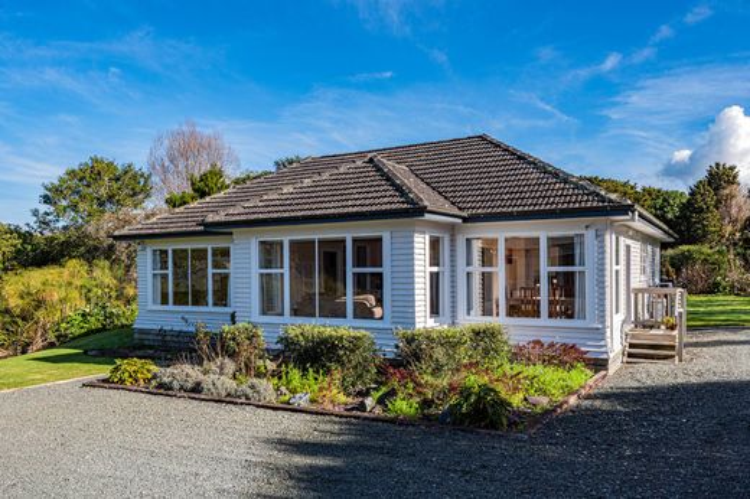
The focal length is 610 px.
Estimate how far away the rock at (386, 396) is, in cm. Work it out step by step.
Edges: (378, 404), (395, 388)
Actual span ≈ 36.7 cm
Span in pixels = sqrt((395 - 378)^2 + (404 - 388)^2) = 23 px
Distance = focal length * actual span / span in pixels = 610 * 36.7 / 23 = 973.3 cm
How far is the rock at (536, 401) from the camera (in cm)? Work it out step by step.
Edges: (527, 401), (550, 401)
Actual span ≈ 33.3 cm
Span in pixels = 550 - 527 = 23 px
Distance = focal length * actual span / span in pixels = 610 * 33.3 / 23 = 883.2 cm
